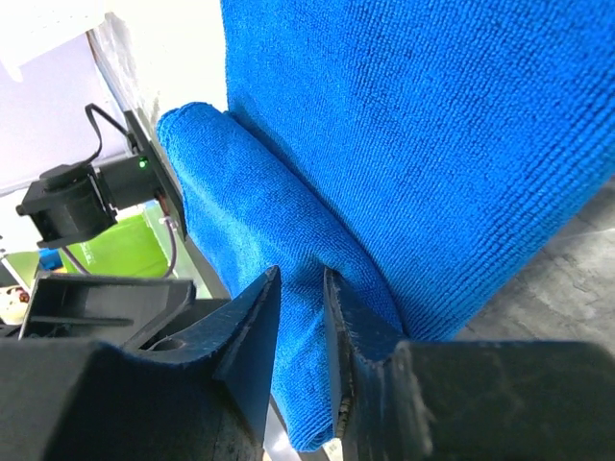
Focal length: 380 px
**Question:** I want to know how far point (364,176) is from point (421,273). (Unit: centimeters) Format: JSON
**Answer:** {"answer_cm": 3.4}

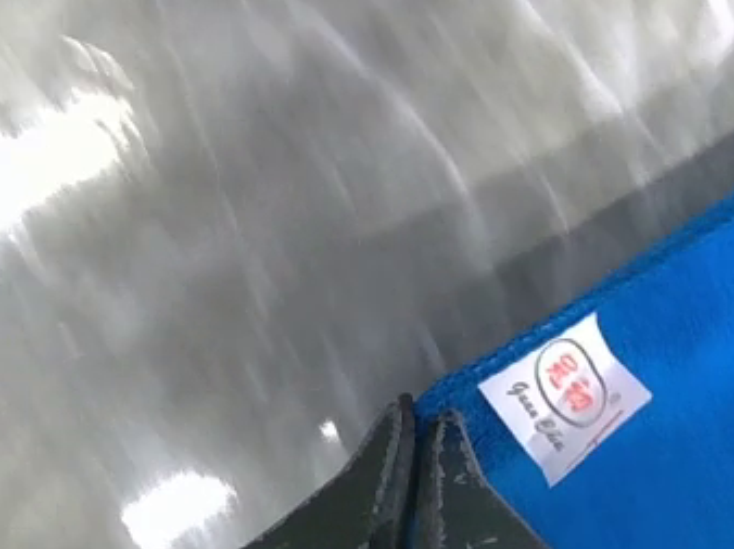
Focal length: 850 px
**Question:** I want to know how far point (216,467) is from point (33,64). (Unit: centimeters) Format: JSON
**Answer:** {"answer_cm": 8.4}

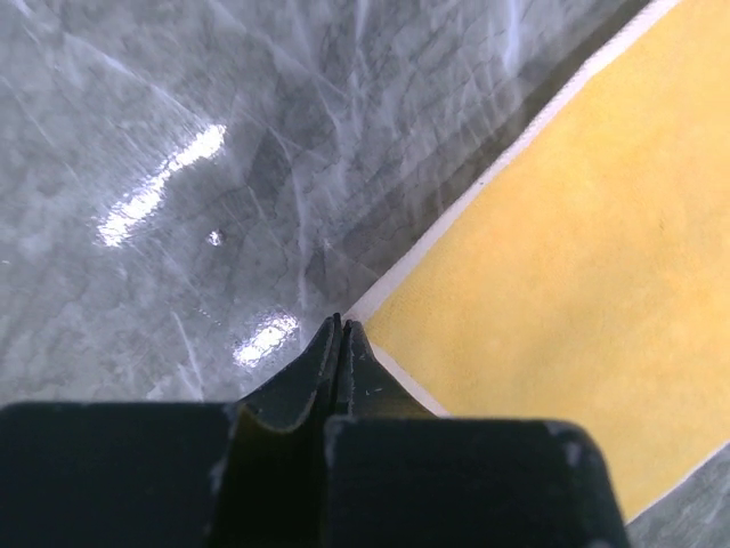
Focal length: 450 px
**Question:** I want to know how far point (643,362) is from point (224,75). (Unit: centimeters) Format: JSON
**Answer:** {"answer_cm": 22.2}

